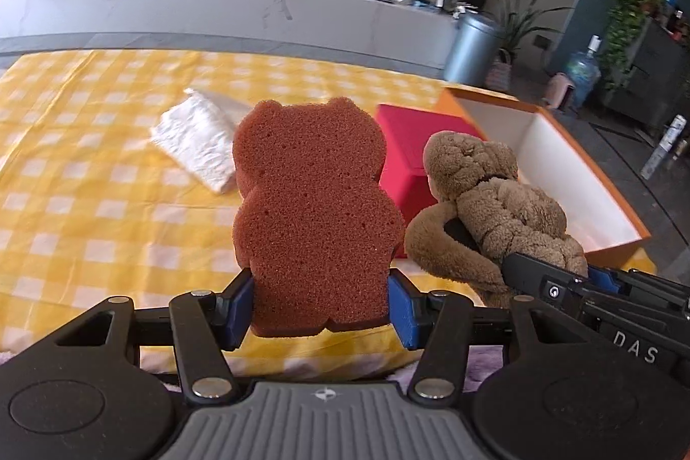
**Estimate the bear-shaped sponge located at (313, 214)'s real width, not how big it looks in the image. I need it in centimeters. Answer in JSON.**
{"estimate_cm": 6.6}

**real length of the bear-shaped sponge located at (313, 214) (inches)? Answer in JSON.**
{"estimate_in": 3.7}

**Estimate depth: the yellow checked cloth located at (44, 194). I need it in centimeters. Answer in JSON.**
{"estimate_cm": 34.4}

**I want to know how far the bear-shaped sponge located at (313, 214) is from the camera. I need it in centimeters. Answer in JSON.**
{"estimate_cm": 14.7}

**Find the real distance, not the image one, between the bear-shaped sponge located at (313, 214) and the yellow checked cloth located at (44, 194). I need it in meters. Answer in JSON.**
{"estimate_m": 0.370}

